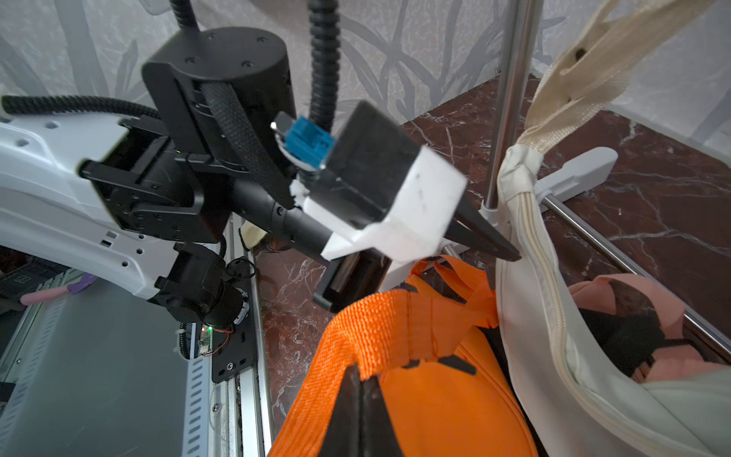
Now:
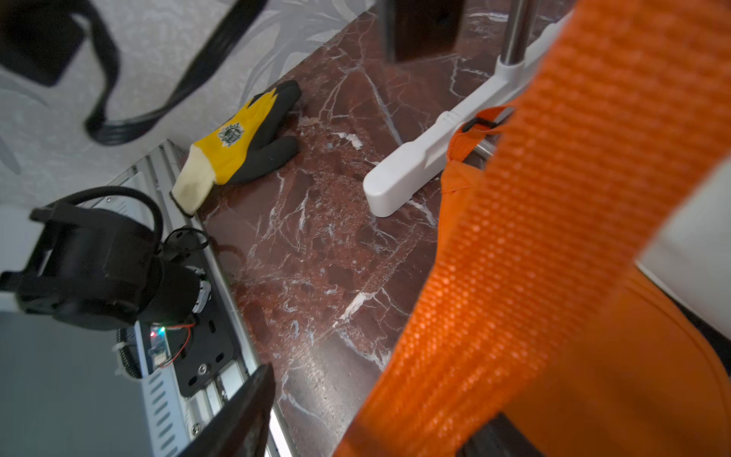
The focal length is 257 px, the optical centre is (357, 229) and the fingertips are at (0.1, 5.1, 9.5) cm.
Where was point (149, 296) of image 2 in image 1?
[214, 305]
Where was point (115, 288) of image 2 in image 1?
[204, 296]
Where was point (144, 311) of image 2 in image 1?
[208, 314]
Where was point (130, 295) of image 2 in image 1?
[208, 302]
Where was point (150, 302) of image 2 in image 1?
[213, 308]
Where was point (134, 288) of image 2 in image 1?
[212, 298]
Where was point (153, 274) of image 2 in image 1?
[220, 291]
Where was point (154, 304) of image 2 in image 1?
[214, 311]
